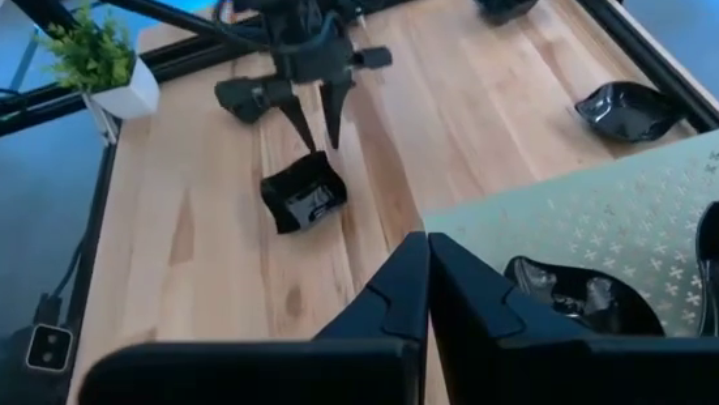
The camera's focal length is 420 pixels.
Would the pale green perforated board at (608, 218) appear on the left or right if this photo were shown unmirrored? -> Right
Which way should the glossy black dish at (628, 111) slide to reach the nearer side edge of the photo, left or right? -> Right
